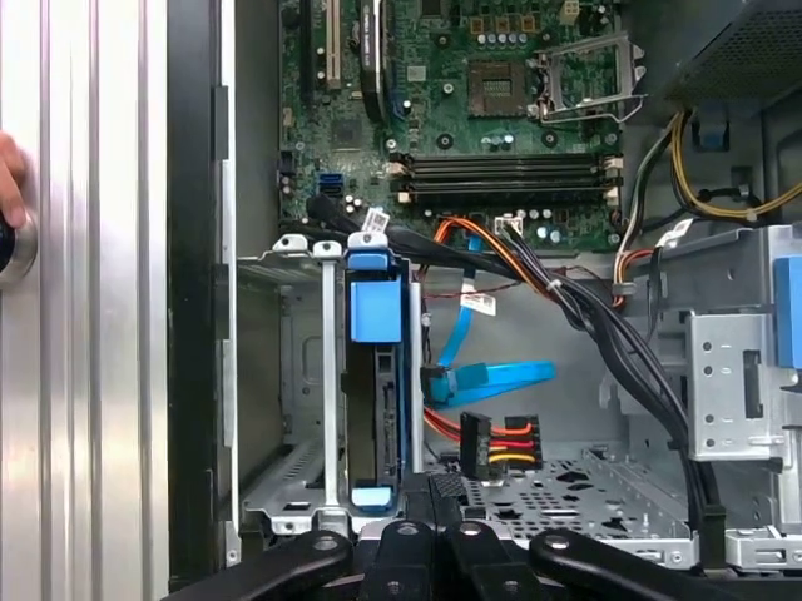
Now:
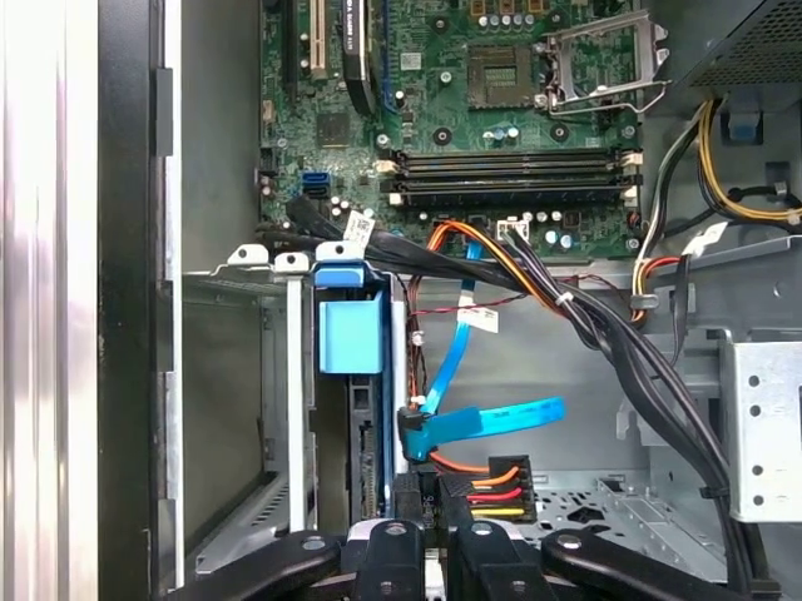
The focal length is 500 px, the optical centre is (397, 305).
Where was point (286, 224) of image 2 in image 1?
[304, 220]
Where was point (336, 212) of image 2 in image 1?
[350, 209]
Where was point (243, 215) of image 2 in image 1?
[268, 212]
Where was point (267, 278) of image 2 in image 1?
[298, 265]
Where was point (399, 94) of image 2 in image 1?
[406, 103]
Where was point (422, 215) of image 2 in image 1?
[427, 212]
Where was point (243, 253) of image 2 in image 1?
[286, 242]
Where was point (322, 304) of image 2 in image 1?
[353, 284]
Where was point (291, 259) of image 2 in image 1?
[326, 247]
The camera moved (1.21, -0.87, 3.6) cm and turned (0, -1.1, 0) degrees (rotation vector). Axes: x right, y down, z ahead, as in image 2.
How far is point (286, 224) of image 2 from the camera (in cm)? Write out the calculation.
Match in image 1: (304, 220)
Lens distortion: small
With the camera's turn undone = (304, 220) rotated by (0, 1.1, 0) degrees = (314, 220)
Shift in x = 314 − 286 = 28 px
Pixels from centre = 314 − 397 = -83 px
Depth = (focal length × move right − pixels from centre × move ahead) / shift = (500 × 1.21 − (-83) × 3.6) / 28 = (605 − (-298.8)) / 28 = 903.8 / 28 = 32.3 cm
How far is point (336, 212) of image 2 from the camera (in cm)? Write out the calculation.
Match in image 1: (350, 209)
Lens distortion: small
With the camera's turn undone = (350, 209) rotated by (0, 1.1, 0) degrees = (360, 209)
Shift in x = 360 − 336 = 24 px
Pixels from centre = 360 − 397 = -37 px
Depth = (focal length × move right − pixels from centre × move ahead) / shift = (500 × 1.21 − (-37) × 3.6) / 24 = (605 − (-133.2)) / 24 = 738.2 / 24 = 30.8 cm
